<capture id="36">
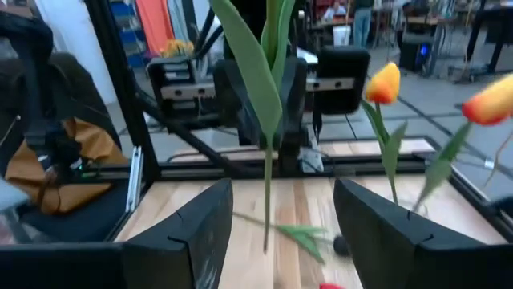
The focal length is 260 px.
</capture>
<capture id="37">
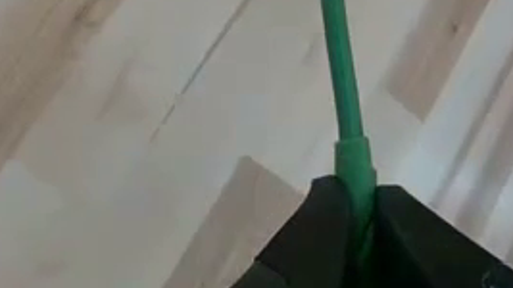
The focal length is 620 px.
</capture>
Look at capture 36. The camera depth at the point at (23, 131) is 40.3 inches.
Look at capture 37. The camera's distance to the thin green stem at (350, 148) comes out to 4.2 inches.
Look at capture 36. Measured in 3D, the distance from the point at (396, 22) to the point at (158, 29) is 170.0 inches.
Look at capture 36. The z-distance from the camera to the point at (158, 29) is 157.2 inches.
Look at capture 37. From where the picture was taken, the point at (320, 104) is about 12.5 inches away.
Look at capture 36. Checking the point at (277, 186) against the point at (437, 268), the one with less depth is the point at (437, 268).
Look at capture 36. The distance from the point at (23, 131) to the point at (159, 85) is 46.2 inches.
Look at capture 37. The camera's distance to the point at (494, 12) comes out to 14.7 inches.
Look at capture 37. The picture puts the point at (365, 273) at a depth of 3.7 inches.
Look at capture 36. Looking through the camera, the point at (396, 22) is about 193.8 inches away.
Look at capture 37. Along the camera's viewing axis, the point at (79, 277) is 10.6 inches out.
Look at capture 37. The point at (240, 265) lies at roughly 12.1 inches from the camera.
